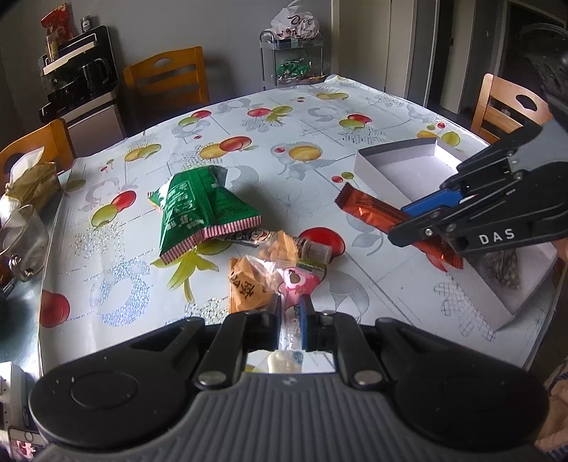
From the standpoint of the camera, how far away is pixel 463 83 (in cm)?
239.0

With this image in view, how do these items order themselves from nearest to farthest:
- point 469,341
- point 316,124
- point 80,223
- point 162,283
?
point 469,341
point 162,283
point 80,223
point 316,124

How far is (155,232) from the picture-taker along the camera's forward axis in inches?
12.75

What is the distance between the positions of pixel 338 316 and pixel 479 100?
120.6 cm

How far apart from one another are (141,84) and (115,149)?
86.8 cm

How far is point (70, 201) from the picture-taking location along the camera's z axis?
1.241ft

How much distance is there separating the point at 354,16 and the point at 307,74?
3.300 ft

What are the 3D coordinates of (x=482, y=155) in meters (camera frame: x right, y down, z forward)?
(0.153, -0.064, 0.157)

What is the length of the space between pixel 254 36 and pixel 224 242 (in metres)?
1.489

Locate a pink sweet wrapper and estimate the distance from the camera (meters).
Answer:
(296,280), 0.168 meters

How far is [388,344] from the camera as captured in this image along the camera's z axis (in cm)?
7.6

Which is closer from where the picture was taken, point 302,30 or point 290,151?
point 290,151

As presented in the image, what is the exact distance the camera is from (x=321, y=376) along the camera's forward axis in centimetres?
6.0

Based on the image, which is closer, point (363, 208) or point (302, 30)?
point (363, 208)

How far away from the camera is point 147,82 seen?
107.4 centimetres

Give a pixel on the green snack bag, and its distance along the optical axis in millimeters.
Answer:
(199,210), 259 millimeters

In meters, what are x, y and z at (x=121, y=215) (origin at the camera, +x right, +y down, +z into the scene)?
(-0.260, -0.033, 0.351)

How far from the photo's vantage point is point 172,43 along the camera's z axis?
3.378 ft

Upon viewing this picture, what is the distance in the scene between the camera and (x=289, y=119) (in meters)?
0.537
